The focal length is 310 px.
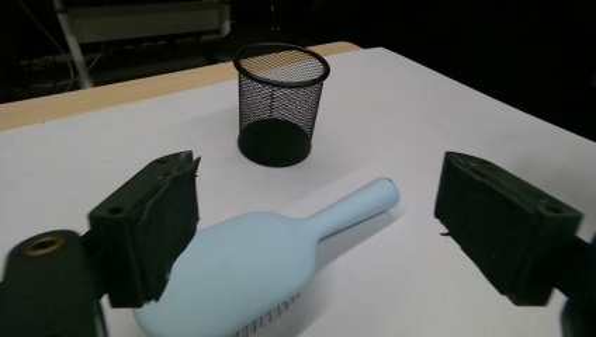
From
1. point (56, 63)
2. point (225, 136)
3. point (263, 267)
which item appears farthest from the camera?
point (56, 63)

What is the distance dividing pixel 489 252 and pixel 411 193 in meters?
0.250

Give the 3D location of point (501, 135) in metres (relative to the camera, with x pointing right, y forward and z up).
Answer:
(0.290, 0.432, 0.048)

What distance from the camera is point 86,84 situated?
56.97 inches

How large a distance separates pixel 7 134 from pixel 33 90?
1.559m

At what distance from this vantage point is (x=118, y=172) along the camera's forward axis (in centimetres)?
29.0

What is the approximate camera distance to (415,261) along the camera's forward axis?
0.255m

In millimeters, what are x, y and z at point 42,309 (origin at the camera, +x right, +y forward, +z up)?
(-41, 49, -23)

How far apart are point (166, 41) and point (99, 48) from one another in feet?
1.386

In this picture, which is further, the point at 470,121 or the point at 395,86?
the point at 395,86

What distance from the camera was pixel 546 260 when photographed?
0.220ft

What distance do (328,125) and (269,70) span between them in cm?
10.7

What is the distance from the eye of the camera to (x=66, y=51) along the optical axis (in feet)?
5.287

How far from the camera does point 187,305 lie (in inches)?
6.61

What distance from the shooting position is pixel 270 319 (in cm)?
20.6

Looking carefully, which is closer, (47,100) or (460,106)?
(47,100)

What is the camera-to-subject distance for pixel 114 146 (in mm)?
315

